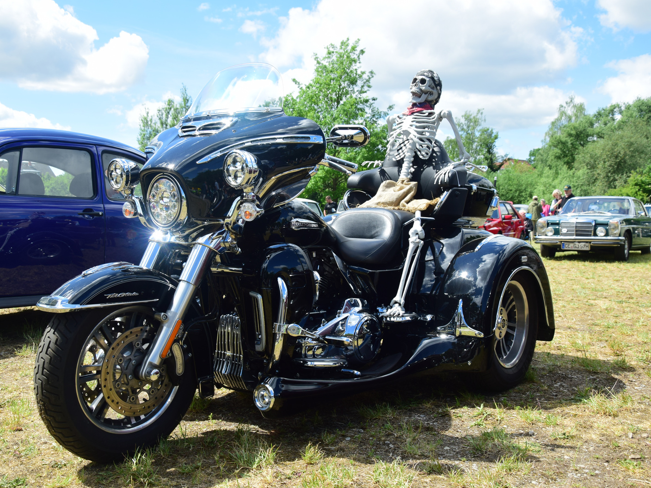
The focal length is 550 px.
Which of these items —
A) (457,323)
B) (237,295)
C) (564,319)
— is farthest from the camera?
(564,319)

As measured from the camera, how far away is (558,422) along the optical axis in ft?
10.9

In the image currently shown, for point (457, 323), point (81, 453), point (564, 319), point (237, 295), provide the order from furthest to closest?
1. point (564, 319)
2. point (457, 323)
3. point (237, 295)
4. point (81, 453)

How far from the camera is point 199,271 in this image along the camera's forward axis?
2.65 m

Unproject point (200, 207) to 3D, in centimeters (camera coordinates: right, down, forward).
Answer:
(-63, -18, 276)

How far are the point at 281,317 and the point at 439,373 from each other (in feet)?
4.08

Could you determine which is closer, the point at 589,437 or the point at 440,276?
the point at 589,437

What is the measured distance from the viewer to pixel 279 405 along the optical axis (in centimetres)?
273

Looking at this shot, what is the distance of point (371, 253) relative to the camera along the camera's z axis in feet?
11.9

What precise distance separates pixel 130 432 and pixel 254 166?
1396mm

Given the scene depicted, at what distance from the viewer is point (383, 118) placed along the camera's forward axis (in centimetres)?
2863

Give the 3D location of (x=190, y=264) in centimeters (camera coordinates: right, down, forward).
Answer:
(-66, 10, 265)

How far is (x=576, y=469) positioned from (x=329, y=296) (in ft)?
5.23

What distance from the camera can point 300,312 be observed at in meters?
3.00

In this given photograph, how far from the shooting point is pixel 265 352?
2.88 meters

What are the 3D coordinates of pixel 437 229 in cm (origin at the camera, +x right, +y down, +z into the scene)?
(82, -10, 404)

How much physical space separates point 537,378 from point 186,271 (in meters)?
2.95

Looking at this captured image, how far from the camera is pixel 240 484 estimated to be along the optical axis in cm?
248

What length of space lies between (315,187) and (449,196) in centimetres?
2215

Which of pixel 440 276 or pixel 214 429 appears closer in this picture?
pixel 214 429

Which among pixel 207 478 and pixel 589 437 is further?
pixel 589 437

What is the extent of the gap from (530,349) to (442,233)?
1122 mm

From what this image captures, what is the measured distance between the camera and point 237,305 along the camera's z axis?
291 centimetres
